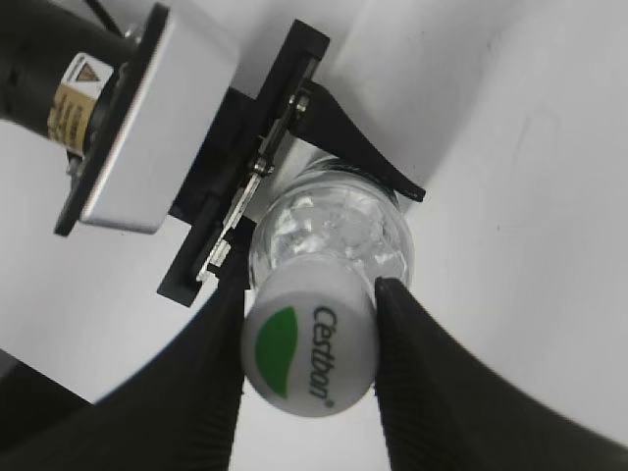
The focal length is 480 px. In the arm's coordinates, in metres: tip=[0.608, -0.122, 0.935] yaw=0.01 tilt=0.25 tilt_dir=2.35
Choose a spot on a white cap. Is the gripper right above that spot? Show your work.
White cap: at (310, 345)
Spot straight below the gripper: (311, 318)
Gap right in the image ≈ 0.002 m
Gap up in the image ≈ 0.001 m
Image right, in the arm's axes = (cos(yaw), sin(yaw)) = (cos(0.01), sin(0.01)) = (1.000, 0.010)
Image up, in the arm's axes = (-sin(yaw), cos(yaw)) = (-0.010, 1.000)
Move = gap right * image right + gap up * image up = 0.002 * (1.000, 0.010) + 0.001 * (-0.010, 1.000) = (0.002, 0.001) m
Target = tip + move = (0.608, -0.122) + (0.002, 0.001) = (0.610, -0.121) m
Length of the move = sqrt(0.002^2 + 0.001^2) = 0.002 m
Lined up (within 0.02 m)? 0.002 < 0.02, so yes
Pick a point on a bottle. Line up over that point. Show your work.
Bottle: at (335, 233)
Spot straight below the gripper: (311, 318)
Gap right in the image ≈ 0.001 m
Gap up in the image ≈ 0.011 m
Image right, in the arm's axes = (cos(yaw), sin(yaw)) = (cos(0.01), sin(0.01)) = (1.000, 0.010)
Image up, in the arm's axes = (-sin(yaw), cos(yaw)) = (-0.010, 1.000)
Move = gap right * image right + gap up * image up = 0.001 * (1.000, 0.010) + 0.011 * (-0.010, 1.000) = (0.001, 0.011) m
Target = tip + move = (0.608, -0.122) + (0.001, 0.011) = (0.609, -0.111) m
Length of the move = sqrt(0.001^2 + 0.011^2) = 0.011 m
Lined up already (within 0.02 m)? 0.011 < 0.02, so yes
